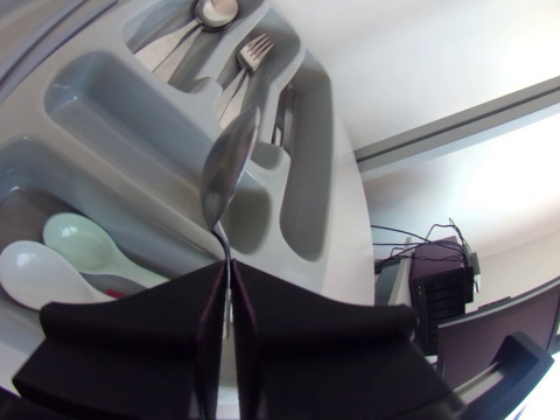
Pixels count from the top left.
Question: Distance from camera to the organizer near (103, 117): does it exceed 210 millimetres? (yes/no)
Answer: no

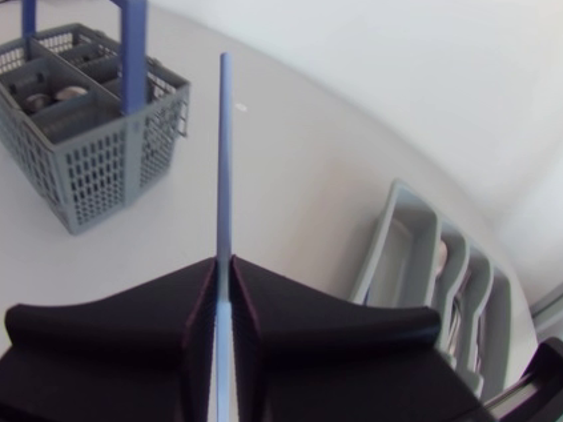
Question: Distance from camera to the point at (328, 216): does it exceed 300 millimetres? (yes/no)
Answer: yes

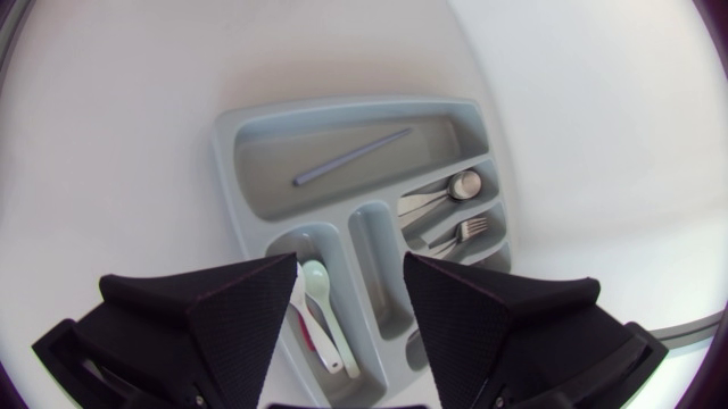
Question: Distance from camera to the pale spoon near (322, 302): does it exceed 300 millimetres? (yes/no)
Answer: no

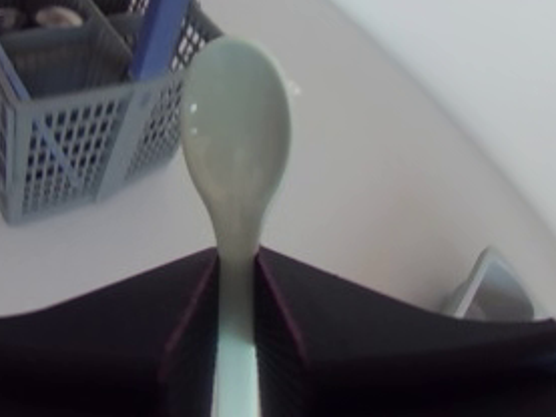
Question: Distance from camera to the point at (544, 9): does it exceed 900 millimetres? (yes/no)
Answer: no

